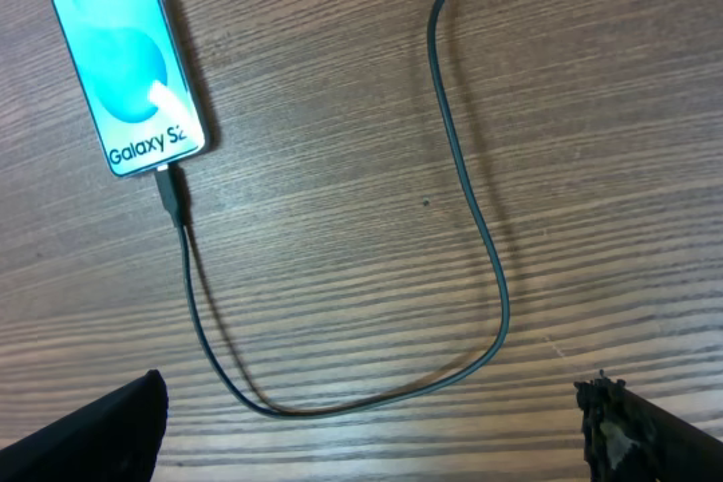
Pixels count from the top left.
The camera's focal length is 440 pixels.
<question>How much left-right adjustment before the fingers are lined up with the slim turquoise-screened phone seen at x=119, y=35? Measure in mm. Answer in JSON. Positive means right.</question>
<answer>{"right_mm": -143}</answer>
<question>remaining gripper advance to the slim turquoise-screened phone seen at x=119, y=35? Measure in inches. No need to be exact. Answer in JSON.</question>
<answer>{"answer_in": 8}</answer>
